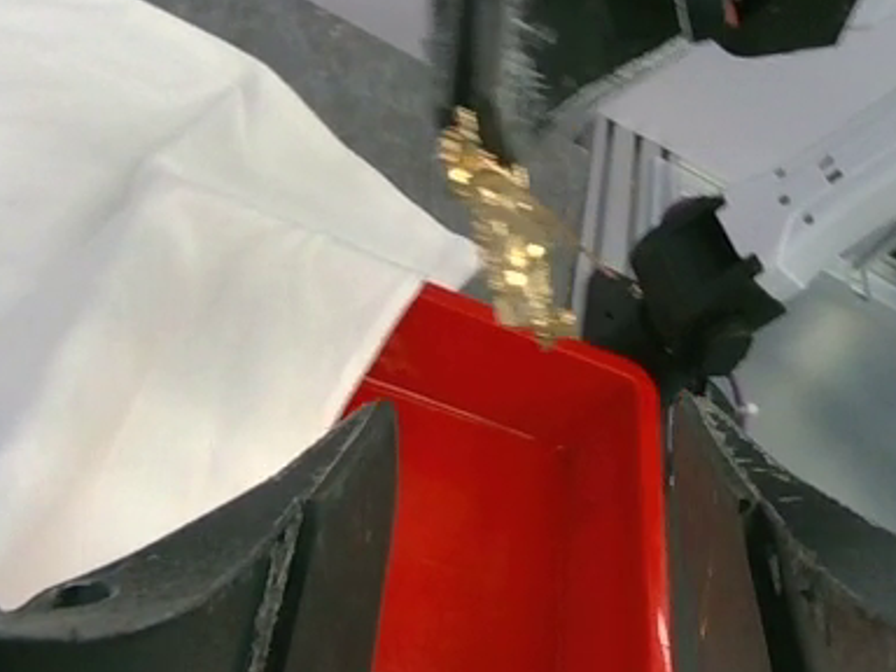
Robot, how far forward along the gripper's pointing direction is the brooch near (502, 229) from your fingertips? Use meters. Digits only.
0.018

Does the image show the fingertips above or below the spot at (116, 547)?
Above.

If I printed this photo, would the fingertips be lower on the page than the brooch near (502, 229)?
Yes.

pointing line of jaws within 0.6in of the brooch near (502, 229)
No.

